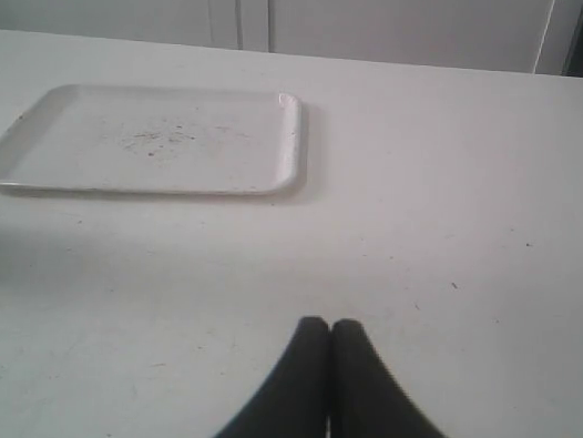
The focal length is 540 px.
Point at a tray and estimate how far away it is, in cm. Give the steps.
Pixel: (89, 138)
Edges: (3, 135), (298, 144)
Size in pixels = √((298 − 3)² + (144 − 135)²) = 295 px
Real size ≈ 25.9 cm
Depth = focal length × real size / size in pixels = 540 × 25.9 / 295 = 47.4 cm
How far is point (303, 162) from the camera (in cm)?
48.7
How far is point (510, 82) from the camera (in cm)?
65.6
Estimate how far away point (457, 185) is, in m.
0.466
